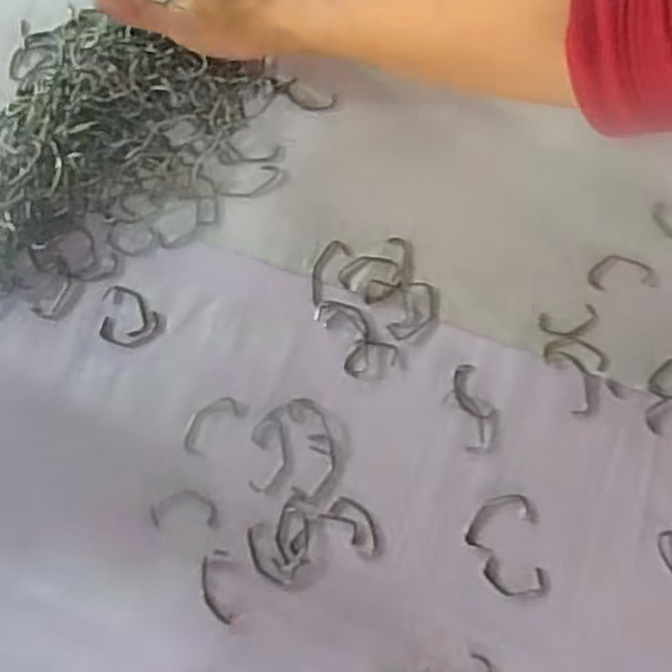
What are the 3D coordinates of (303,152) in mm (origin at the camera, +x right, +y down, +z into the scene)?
(-20, -116, 473)

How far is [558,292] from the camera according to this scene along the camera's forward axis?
17.59 inches

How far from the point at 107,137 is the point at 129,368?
143mm

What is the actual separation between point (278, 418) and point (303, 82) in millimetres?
207

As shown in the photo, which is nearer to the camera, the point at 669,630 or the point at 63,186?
the point at 669,630

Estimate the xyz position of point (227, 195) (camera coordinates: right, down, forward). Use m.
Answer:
(-0.067, -0.089, 0.475)

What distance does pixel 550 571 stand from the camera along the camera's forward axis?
430 mm

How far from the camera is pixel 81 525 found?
18.17 inches

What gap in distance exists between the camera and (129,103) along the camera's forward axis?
18.73 inches

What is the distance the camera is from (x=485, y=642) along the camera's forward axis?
43.1cm

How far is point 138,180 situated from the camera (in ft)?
1.566

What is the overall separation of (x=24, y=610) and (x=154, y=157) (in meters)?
0.259

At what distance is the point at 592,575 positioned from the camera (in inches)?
16.85

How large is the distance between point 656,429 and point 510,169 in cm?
17.0

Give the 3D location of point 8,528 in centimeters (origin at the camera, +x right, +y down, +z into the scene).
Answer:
(-17.9, 10.1, 46.9)

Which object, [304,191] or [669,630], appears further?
[304,191]

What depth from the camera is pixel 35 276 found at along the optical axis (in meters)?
0.479

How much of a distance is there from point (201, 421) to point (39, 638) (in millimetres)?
135

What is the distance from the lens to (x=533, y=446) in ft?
1.439

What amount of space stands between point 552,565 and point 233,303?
0.748 ft
